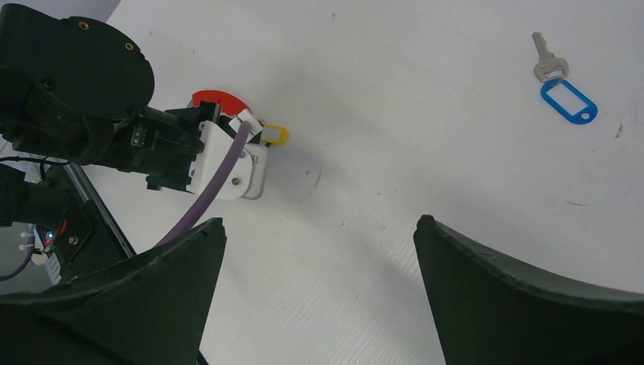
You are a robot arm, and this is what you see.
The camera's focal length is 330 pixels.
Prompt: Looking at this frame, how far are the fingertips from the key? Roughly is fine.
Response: 28 cm.

